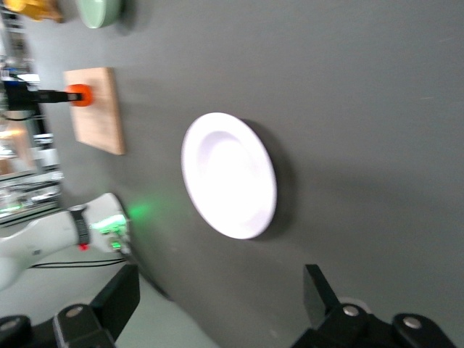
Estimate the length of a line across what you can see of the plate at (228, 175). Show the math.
True size: about 21.7 cm
Edges: (202, 116), (257, 235)
Size in pixels = sqrt((257 - 202)^2 + (235 - 116)^2) = 131 px
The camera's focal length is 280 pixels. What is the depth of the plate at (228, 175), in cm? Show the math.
Depth = focal length * true size / size in pixels = 280 * 21.7 / 131 = 46.4 cm
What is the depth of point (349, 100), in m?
0.329
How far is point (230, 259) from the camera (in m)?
0.579
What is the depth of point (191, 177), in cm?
54.3
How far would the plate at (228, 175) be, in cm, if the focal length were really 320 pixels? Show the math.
Depth = focal length * true size / size in pixels = 320 * 21.7 / 131 = 53.0 cm
